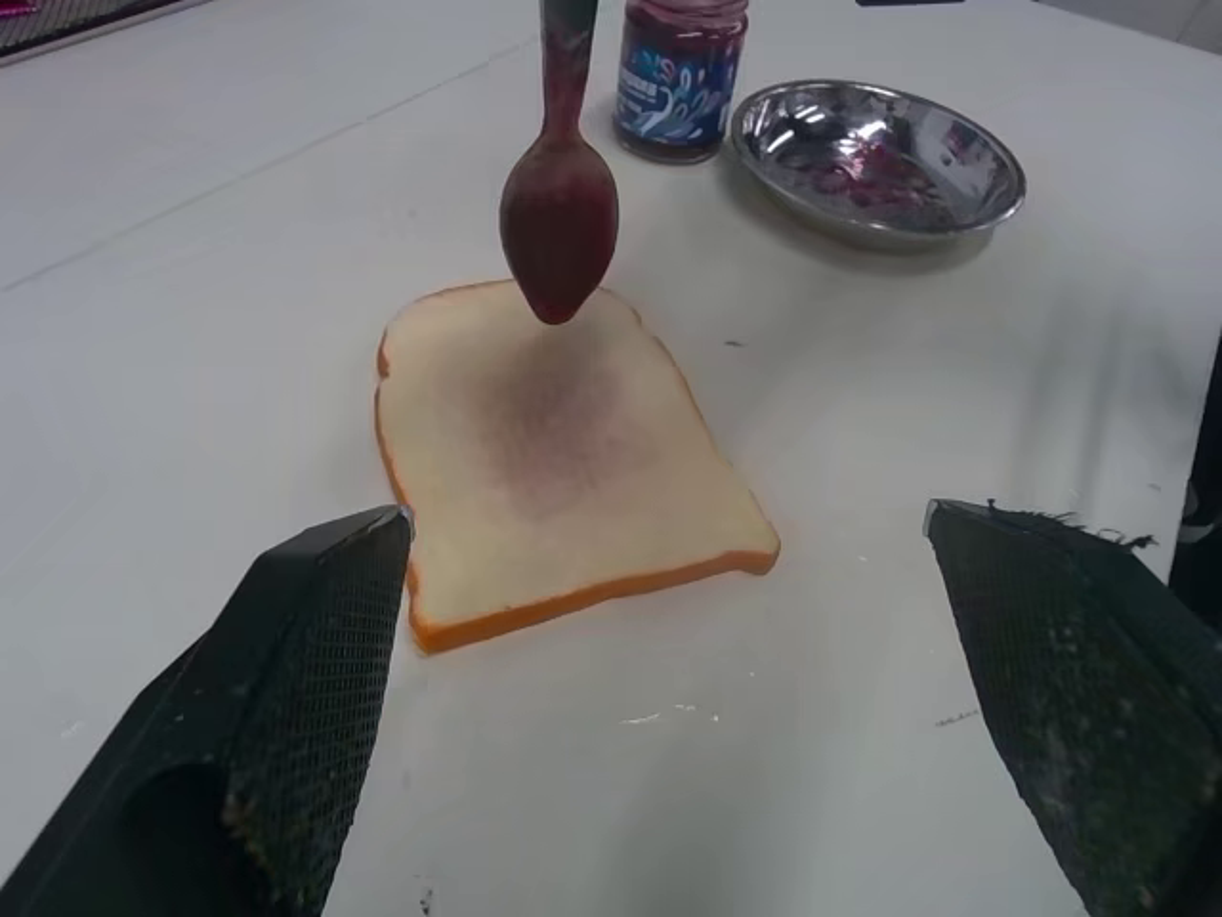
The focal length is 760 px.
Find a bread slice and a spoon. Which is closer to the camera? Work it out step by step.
Bread slice: pixel (564, 457), depth ≈ 23.6 cm
Spoon: pixel (556, 191), depth ≈ 16.4 cm
Comparison: 16.4 < 23.6
Closer: spoon
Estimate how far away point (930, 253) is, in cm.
35.0
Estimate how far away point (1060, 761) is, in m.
0.073
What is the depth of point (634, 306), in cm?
30.4
